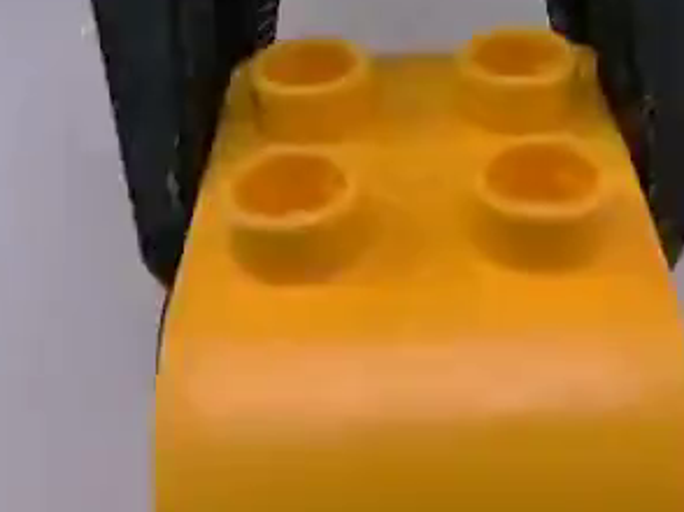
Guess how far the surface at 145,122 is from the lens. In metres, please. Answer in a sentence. The depth is 0.073 m.
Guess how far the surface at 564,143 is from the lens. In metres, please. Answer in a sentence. The depth is 0.064 m.
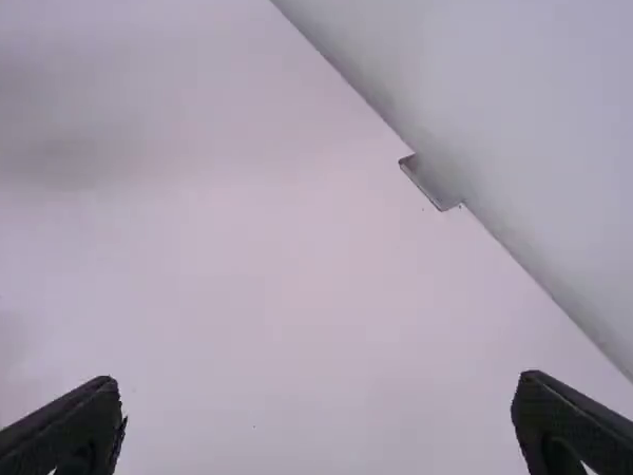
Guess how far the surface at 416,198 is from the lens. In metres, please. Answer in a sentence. The depth is 0.369 m.
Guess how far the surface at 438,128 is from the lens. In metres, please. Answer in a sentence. The depth is 0.400 m.
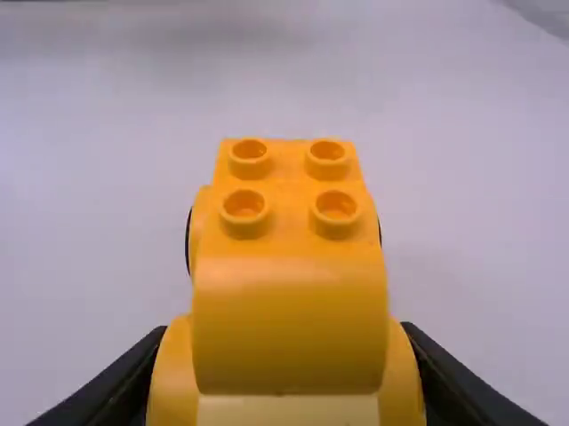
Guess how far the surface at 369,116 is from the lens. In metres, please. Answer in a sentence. The depth is 0.246 m.
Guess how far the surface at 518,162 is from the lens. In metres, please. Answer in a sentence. The depth is 0.221 m.
